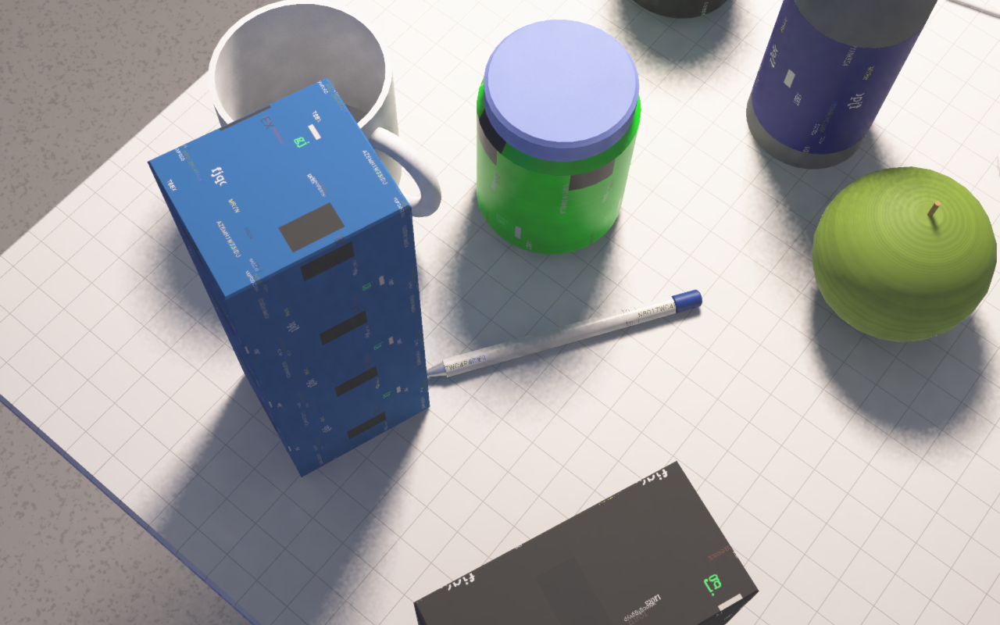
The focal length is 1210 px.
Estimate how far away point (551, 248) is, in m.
0.610
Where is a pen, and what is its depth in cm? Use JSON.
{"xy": [566, 334], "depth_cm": 59.4}
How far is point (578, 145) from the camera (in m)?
0.532
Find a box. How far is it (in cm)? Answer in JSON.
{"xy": [306, 269], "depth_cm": 40.6}
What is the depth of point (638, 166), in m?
0.646
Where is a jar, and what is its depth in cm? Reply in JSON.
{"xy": [555, 135], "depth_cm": 53.2}
